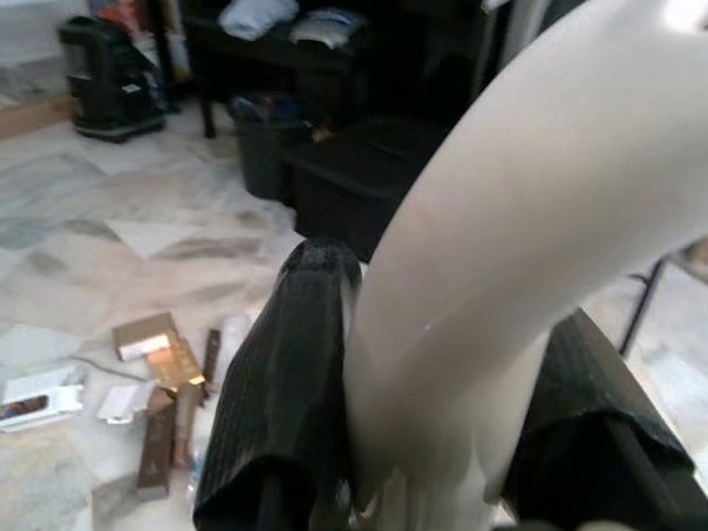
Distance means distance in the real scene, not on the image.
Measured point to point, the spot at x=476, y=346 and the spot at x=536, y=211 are 2 cm apart.
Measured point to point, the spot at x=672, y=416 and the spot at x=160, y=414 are 101 cm apart.
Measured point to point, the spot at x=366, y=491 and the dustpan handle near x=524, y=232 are 4 cm apart.
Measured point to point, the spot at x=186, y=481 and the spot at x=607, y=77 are 89 cm apart.
